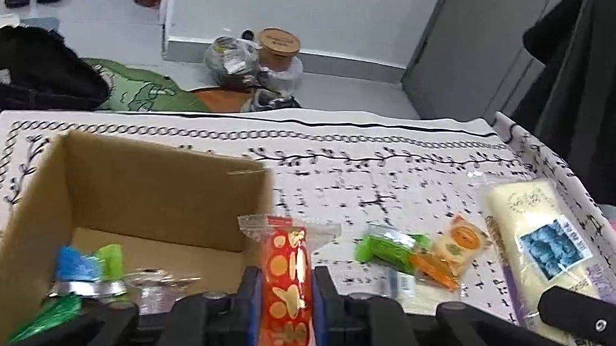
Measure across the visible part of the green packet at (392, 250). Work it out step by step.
Actual size: about 3.2 cm
Edge pixels: (389, 264), (397, 229)
Size in the image = sqrt((397 - 389)^2 + (264 - 229)^2) = 36 px
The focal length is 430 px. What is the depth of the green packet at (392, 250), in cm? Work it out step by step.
Depth = focal length * actual size / size in the image = 430 * 3.2 / 36 = 38.2 cm
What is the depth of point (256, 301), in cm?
10.9
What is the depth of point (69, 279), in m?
0.257
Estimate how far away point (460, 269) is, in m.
0.342
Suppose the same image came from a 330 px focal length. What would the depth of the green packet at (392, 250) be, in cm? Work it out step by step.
Depth = focal length * actual size / size in the image = 330 * 3.2 / 36 = 29.3 cm
